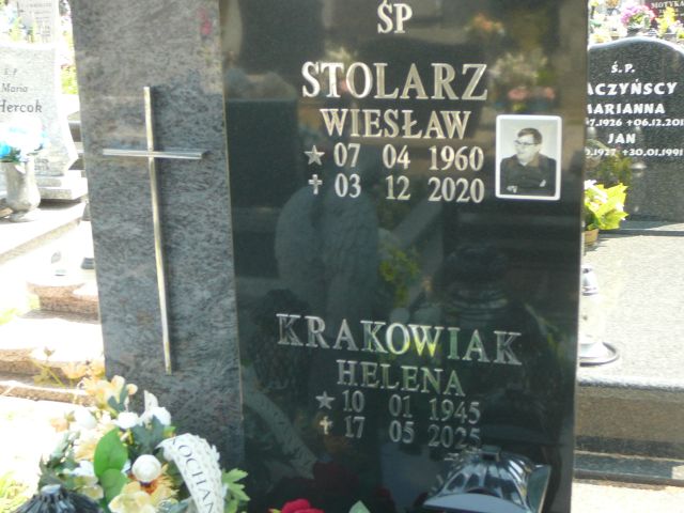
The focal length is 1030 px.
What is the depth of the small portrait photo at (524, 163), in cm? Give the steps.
Edges: (528, 114), (528, 199)
Real span ≈ 12.2 cm
Span in the image = 199 - 114 = 85 px
Depth = focal length · real span / span in the image = 1030 · 12.2 / 85 = 147.8 cm
